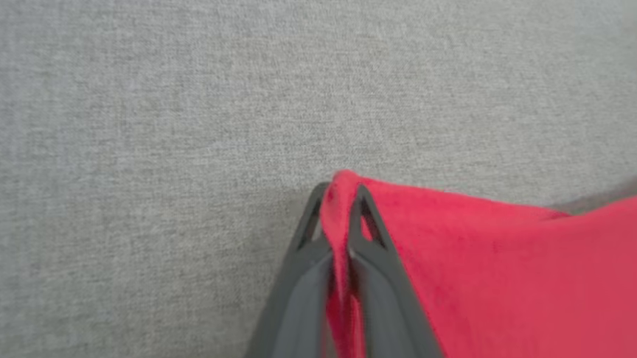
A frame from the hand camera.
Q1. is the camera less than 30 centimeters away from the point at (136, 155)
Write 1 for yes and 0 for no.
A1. 1

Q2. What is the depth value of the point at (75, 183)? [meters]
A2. 0.118 meters.

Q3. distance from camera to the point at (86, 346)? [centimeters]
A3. 10.5 centimeters.

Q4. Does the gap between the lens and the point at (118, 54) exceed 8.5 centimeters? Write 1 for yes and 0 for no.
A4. 1

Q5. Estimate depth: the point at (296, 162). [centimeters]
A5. 13.7 centimeters.

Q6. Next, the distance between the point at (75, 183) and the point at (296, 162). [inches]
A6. 2.8 inches.

